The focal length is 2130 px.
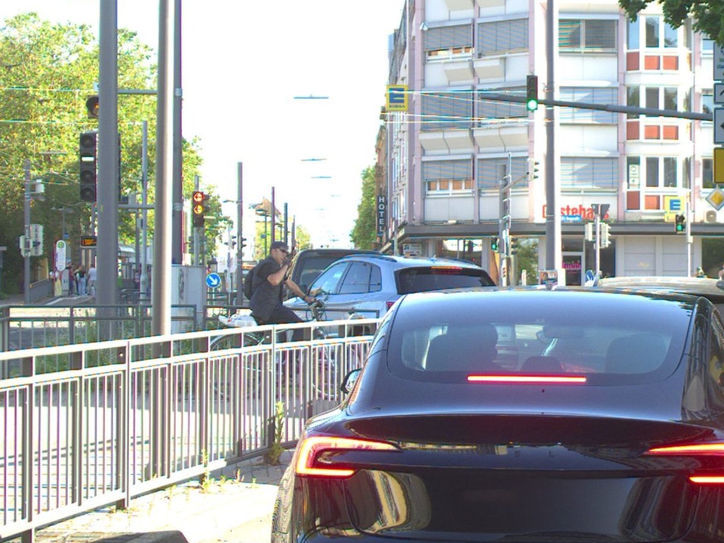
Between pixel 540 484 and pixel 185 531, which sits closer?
pixel 540 484

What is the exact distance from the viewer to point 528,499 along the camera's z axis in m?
6.83

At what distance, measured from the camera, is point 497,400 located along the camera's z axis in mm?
6886

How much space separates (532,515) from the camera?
268 inches

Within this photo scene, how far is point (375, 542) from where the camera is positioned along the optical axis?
692cm

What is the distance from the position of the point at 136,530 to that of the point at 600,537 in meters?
4.82

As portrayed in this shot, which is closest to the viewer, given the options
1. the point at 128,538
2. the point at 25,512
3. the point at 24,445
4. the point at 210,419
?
the point at 24,445

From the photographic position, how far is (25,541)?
1064 cm

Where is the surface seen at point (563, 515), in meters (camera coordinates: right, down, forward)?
(0.64, 0.78, 6.79)

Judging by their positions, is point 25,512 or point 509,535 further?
point 25,512

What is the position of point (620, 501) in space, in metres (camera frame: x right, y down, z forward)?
(0.83, 0.74, 6.84)

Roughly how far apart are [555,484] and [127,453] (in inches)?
201

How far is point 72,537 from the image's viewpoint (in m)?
10.9

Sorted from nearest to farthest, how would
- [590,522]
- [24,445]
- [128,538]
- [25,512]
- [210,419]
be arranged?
1. [590,522]
2. [24,445]
3. [128,538]
4. [25,512]
5. [210,419]

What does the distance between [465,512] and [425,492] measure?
148 millimetres

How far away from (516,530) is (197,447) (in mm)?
6055

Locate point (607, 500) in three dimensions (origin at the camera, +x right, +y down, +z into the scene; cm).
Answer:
(79, 73, 680)

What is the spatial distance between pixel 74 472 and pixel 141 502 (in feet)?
3.51

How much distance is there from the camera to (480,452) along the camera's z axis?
6839 mm

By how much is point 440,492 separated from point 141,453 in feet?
16.8

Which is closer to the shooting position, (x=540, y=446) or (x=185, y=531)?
(x=540, y=446)

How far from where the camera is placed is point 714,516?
6735 millimetres

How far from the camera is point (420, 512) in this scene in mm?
6888
